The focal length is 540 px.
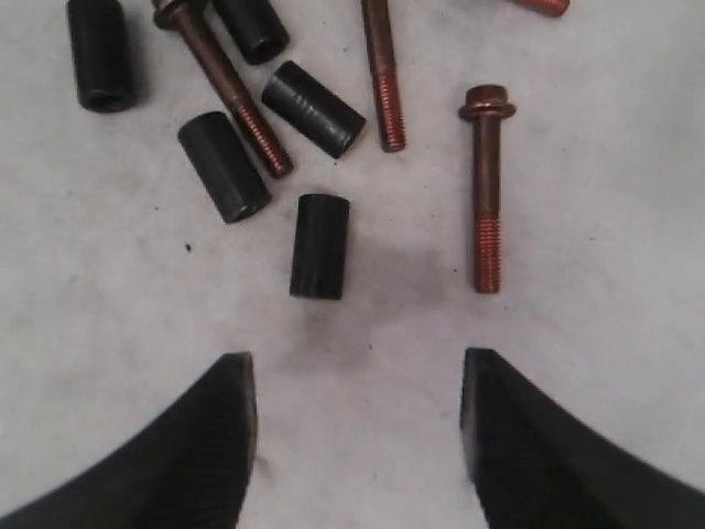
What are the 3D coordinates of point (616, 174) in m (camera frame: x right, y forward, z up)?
(0.106, 0.221, 0.027)

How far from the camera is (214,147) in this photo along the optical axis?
0.19m

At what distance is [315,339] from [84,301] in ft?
0.26

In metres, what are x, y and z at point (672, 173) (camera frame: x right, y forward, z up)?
(0.130, 0.224, 0.028)

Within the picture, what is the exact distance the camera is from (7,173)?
18.7 centimetres

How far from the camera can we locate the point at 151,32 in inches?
8.00

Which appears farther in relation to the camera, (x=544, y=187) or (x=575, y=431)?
(x=544, y=187)

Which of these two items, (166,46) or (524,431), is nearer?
(524,431)

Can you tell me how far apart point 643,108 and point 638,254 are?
0.06 m

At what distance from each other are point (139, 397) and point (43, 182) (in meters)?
0.08

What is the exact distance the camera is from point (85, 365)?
0.18 metres

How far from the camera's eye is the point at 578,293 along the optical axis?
0.21 metres

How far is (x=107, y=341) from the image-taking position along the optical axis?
0.18 meters

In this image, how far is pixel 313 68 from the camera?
21.0cm

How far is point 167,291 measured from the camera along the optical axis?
0.619ft

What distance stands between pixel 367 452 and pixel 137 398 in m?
0.08

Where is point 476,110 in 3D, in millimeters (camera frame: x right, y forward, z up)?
(47, 208, 50)

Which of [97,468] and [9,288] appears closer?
[97,468]

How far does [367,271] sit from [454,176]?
0.167 feet

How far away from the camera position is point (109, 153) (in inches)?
7.61

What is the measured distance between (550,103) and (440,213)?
0.07 metres
